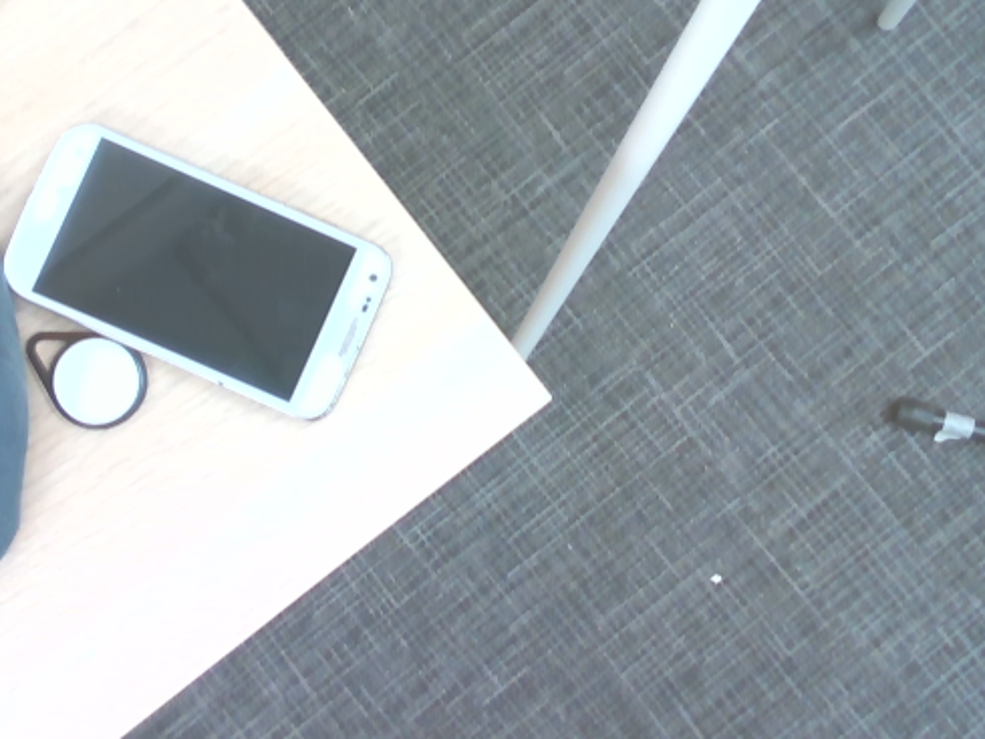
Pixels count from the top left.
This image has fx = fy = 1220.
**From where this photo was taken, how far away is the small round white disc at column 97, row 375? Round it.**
roughly 43 cm

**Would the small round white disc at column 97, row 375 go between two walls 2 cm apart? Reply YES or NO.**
NO

